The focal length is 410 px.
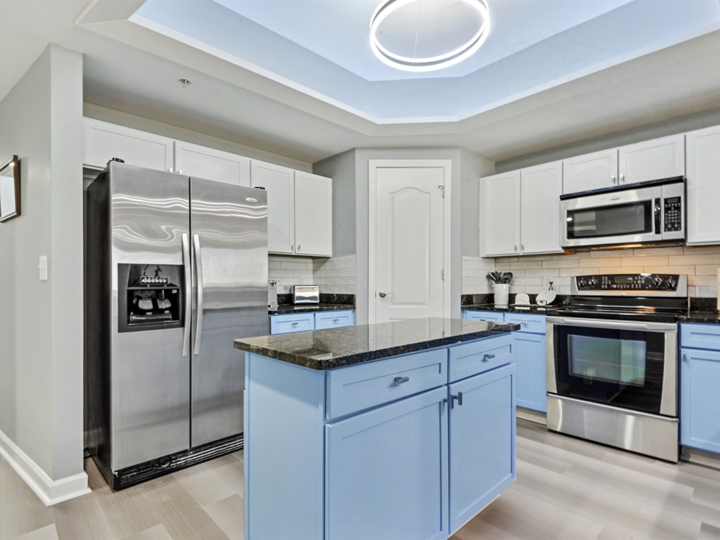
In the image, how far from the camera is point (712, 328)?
8.21 feet

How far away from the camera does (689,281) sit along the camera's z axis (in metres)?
3.11

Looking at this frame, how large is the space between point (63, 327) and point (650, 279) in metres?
4.05

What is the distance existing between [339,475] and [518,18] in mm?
2803

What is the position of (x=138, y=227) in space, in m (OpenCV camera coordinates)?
(-1.28, -0.25, 2.39)

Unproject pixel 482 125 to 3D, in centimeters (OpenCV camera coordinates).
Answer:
(100, -118, 338)

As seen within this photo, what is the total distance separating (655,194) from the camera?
3011 mm

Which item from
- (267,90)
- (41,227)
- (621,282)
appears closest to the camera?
(41,227)

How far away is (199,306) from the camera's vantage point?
8.53 ft

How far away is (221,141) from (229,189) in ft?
3.74

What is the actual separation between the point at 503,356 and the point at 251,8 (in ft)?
8.19

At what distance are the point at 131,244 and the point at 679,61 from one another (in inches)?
132

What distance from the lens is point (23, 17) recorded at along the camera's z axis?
2.02 metres

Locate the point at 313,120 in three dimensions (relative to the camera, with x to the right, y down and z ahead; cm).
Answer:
(-37, -119, 329)

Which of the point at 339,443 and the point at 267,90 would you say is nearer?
the point at 339,443

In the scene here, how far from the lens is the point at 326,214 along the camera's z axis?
13.7 feet

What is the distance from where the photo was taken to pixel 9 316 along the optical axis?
2.78 meters

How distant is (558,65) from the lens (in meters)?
2.78

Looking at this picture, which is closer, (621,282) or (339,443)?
(339,443)

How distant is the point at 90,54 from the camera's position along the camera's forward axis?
2344 mm

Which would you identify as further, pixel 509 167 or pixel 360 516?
pixel 509 167

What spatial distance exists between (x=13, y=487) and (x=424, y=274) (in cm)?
323

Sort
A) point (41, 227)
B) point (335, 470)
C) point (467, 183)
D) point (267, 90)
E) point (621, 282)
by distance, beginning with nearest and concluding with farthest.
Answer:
1. point (335, 470)
2. point (41, 227)
3. point (267, 90)
4. point (621, 282)
5. point (467, 183)
